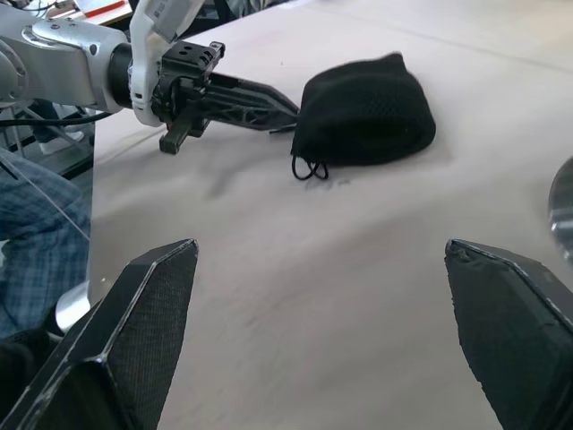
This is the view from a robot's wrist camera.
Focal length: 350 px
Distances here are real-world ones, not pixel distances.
What is the distance between the spot at x=534, y=322 and the spot at x=21, y=75, measured point to point?
338 mm
Compute the norm of the vector from the spot at x=141, y=217 to the spot at x=457, y=173.
226 mm
What's the range from the camera to the spot at x=534, y=322?
63 mm
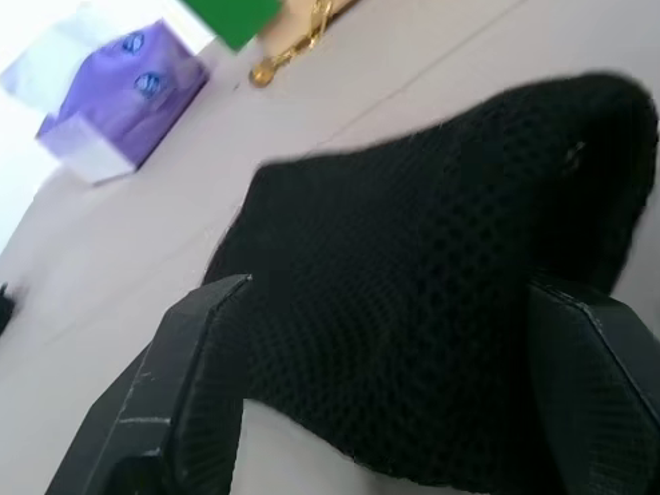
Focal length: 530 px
What is the distance between the spot at x=344, y=285 and the spot at x=211, y=98, measured point to point?
328 mm
Compute the norm of the vector from the spot at x=611, y=353 to the spot at x=246, y=226.
156 mm
What's the range from the camera to the spot at x=552, y=118?
96 mm
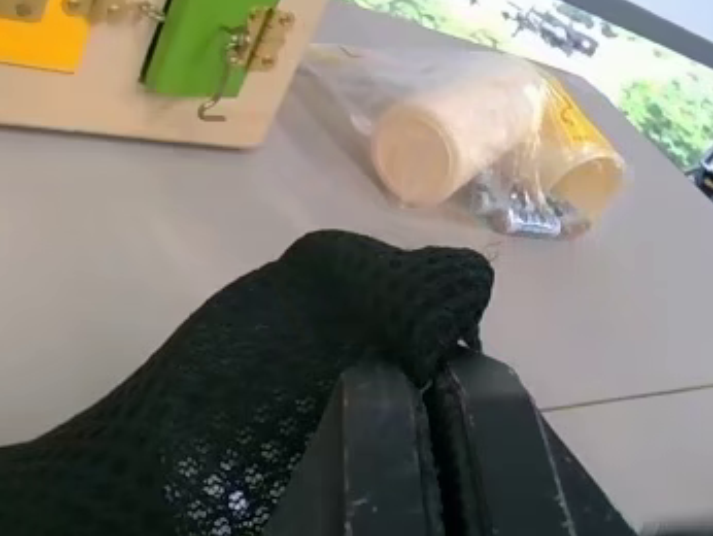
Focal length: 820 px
What is the distance between the spot at x=151, y=118 and the spot at x=126, y=407, measured point to point?
233 mm
Compute the norm of the vector from the spot at x=376, y=450 to the spot at x=132, y=225.
248 mm
What's the range from the camera to the spot at x=126, y=407?
116 mm
